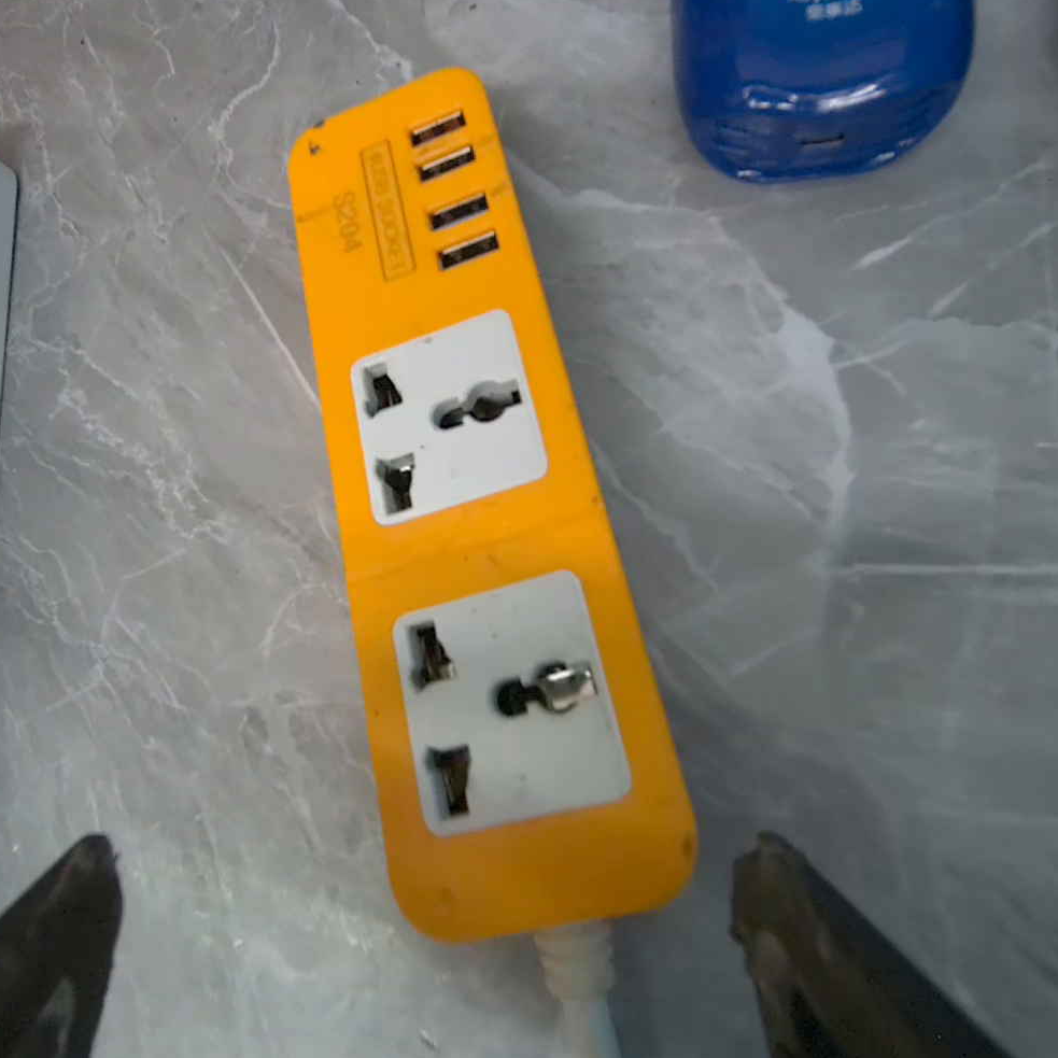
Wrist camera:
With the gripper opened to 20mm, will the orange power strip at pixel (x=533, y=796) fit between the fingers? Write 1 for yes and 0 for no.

0

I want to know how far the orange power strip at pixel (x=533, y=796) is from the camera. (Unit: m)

Approximately 0.114m

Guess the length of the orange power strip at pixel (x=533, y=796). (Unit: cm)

Approximately 15.7cm

